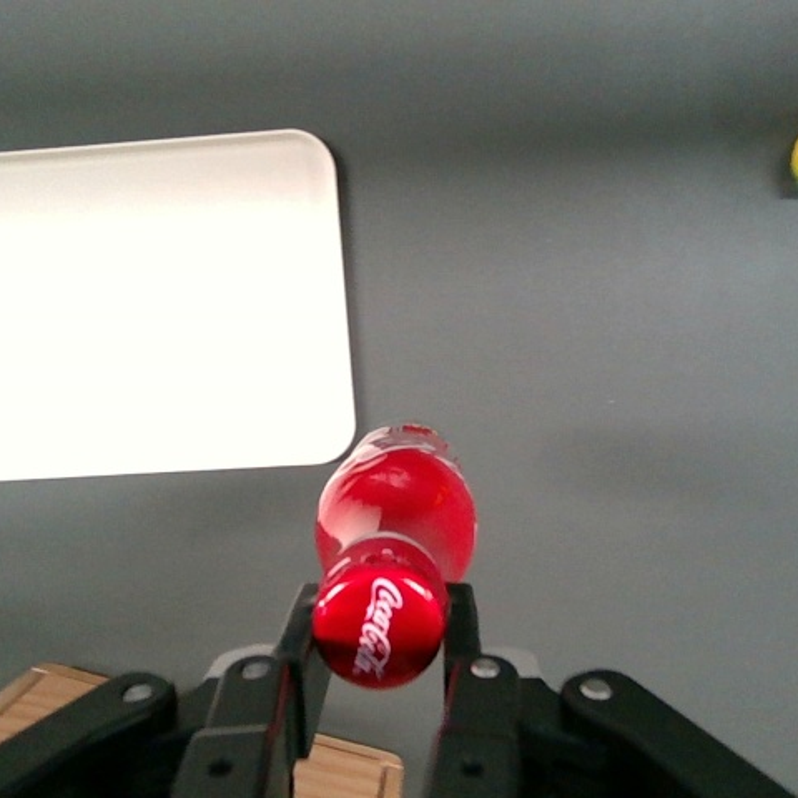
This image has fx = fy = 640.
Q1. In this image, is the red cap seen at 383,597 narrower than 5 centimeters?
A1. Yes

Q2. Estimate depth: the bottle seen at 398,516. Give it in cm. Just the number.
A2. 16.4

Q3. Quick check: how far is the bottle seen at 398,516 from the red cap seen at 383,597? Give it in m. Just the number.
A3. 0.041

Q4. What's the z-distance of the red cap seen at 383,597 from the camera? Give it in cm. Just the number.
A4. 12.4

